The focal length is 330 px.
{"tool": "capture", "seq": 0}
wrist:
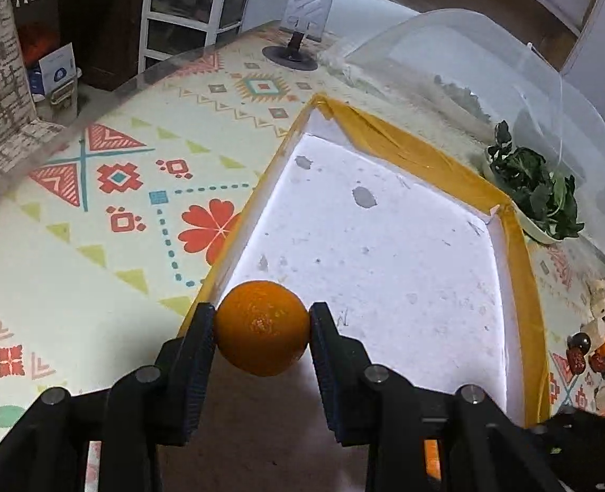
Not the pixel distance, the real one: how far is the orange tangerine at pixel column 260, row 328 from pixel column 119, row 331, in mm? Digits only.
90
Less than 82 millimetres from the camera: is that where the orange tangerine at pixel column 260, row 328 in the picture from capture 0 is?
No.
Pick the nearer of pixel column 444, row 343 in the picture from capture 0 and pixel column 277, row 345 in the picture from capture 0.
pixel column 277, row 345 in the picture from capture 0
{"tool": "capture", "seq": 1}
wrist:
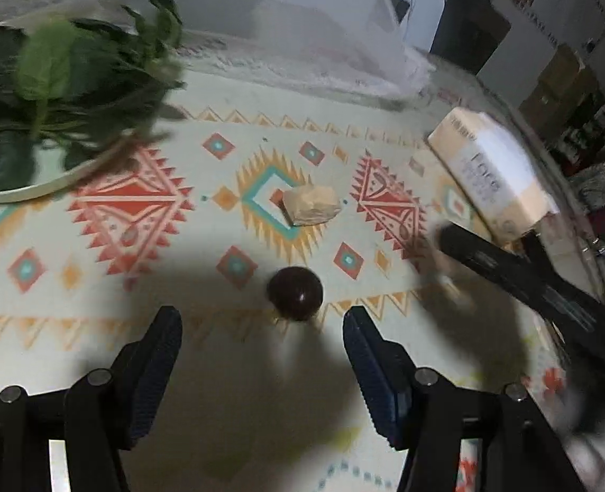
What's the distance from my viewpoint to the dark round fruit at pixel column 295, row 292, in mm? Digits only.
156
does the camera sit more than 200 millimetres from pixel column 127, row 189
No.
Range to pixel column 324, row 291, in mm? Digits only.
183
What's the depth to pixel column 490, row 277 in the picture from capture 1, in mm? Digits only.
150
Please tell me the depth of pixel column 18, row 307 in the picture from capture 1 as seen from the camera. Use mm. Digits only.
109
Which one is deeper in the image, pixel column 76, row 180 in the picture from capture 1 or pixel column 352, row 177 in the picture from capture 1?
pixel column 352, row 177 in the picture from capture 1
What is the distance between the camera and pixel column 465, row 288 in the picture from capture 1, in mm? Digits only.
234
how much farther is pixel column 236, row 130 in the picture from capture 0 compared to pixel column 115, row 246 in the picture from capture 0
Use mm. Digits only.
99
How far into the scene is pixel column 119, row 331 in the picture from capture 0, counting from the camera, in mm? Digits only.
143
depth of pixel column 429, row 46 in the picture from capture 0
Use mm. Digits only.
420
